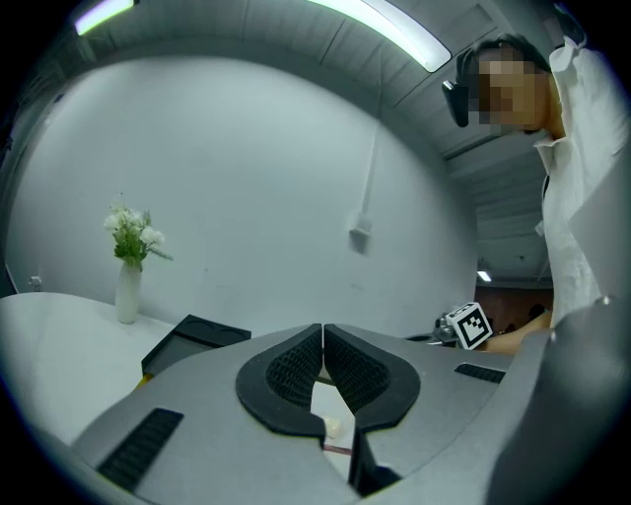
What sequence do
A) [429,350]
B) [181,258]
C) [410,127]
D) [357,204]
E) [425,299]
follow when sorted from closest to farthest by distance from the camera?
1. [429,350]
2. [181,258]
3. [357,204]
4. [425,299]
5. [410,127]

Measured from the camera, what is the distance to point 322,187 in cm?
66.1

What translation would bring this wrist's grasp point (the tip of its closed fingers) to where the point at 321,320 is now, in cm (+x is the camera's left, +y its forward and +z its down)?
(-0.3, 51.5, 24.9)

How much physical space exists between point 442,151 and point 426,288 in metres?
1.477

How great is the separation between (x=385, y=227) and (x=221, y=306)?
88.4cm

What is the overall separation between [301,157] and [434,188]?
1.289 meters

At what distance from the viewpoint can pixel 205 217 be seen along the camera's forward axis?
0.460m

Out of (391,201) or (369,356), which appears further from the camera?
(391,201)

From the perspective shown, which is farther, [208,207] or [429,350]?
[208,207]

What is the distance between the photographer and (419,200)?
39.49 inches

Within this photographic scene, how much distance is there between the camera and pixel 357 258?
0.718 metres

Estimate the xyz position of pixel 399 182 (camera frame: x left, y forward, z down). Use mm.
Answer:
(-555, 909, -476)

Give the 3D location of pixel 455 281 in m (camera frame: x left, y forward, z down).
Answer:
(-1.443, 1.254, 0.320)

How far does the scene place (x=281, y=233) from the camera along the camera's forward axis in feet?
1.887

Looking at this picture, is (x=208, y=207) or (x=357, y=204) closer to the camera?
(x=208, y=207)

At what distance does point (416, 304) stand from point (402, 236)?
1.646ft

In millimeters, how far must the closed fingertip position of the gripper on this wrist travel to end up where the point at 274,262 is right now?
484

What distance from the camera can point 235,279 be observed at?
49.6cm

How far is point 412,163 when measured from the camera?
3.335 ft

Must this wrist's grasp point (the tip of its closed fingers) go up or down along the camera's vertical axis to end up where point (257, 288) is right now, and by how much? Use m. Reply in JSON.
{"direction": "down", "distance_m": 0.085}

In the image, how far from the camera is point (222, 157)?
484 millimetres

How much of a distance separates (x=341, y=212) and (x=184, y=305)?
753mm

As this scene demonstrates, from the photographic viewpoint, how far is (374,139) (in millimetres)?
842

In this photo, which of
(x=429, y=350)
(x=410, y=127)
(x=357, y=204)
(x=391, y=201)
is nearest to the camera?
(x=429, y=350)

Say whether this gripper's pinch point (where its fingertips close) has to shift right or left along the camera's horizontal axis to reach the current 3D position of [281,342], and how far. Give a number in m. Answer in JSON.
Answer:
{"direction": "left", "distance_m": 0.031}

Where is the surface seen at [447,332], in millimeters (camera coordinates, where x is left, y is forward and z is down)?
(-241, 210, 154)

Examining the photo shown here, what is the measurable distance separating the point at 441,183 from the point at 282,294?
1.807m
